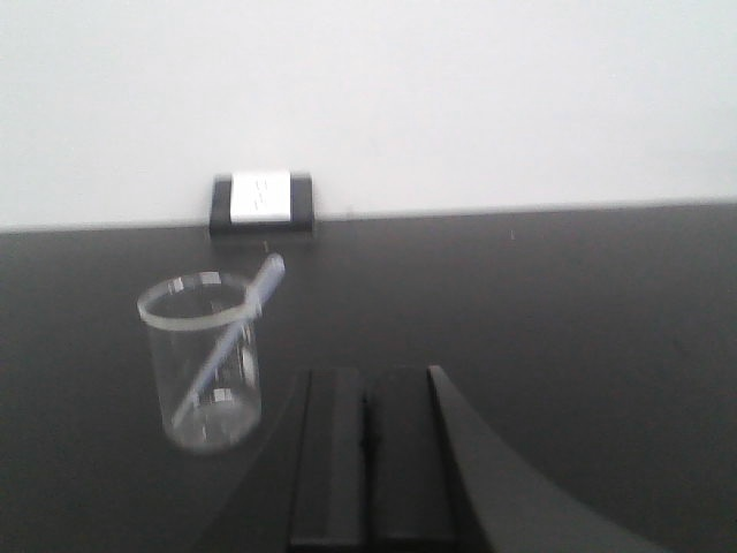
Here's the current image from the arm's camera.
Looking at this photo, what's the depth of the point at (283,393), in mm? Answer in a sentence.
The camera sees the point at (283,393) at a depth of 451 mm.
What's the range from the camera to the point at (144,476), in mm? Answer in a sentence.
The range from the camera to the point at (144,476) is 369 mm.
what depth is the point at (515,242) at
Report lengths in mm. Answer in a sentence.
The camera sees the point at (515,242) at a depth of 776 mm.
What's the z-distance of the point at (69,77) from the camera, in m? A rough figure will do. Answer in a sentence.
The z-distance from the camera to the point at (69,77) is 0.81 m.
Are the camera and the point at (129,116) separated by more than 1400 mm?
No.
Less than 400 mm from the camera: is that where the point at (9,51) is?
No.
